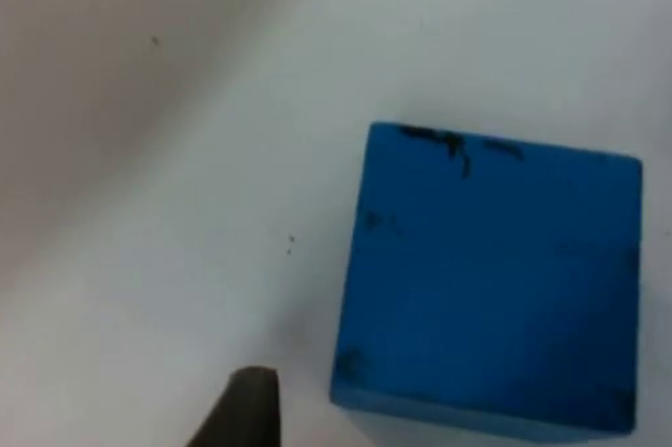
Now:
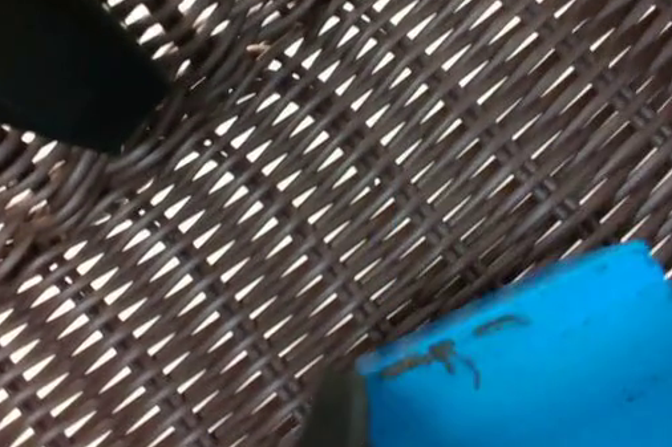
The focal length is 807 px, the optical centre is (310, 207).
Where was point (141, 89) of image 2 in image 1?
out of view
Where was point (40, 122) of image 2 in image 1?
out of view
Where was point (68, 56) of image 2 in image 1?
out of view
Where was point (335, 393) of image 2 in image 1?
on the gripper
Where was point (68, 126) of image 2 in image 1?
out of view
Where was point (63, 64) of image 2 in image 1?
out of view
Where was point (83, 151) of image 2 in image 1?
out of view
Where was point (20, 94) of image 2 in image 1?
out of view
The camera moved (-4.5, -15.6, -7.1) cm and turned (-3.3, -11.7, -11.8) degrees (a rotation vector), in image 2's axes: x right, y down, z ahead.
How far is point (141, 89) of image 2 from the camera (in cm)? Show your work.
Same point in image 1: out of view, so can't triangulate
Depth: about 16.7 cm
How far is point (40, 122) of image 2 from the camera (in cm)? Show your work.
Same point in image 1: out of view, so can't triangulate
Depth: about 15.5 cm
